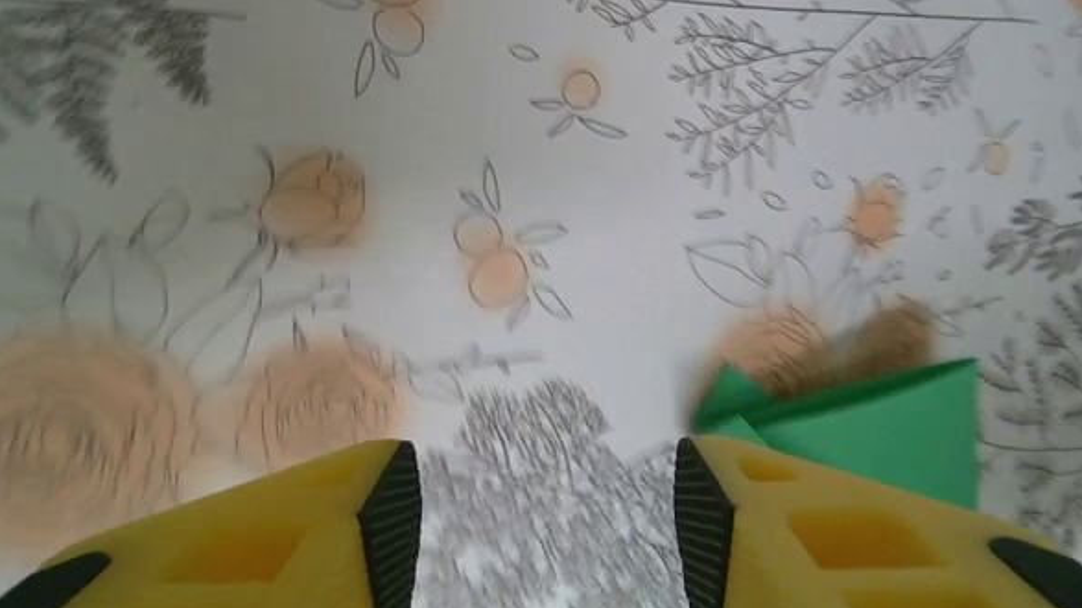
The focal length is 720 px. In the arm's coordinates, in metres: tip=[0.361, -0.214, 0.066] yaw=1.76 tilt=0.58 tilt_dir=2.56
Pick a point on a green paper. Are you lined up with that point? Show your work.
Green paper: pixel (902, 430)
Where the gripper would land: (434, 369)
Offset right in the picture ≈ 0.111 m
Offset up in the picture ≈ -0.025 m
Picture right, in the arm's axes = (cos(yaw), sin(yaw)) = (cos(1.76), sin(1.76)) = (-0.188, 0.982)
Picture up, in the arm's axes = (-sin(yaw), cos(yaw)) = (-0.982, -0.188)
Move = offset right × picture right + offset up × picture up = 0.111 × (-0.188, 0.982) + (-0.025) × (-0.982, -0.188) = (0.004, 0.114) m
New position = tip + move = (0.361, -0.214) + (0.004, 0.114) = (0.365, -0.100) m
Length of the move = √(0.004² + 0.114²) = 0.114 m
Lined up (within 0.02 m)? 0.114 ≥ 0.02, so no
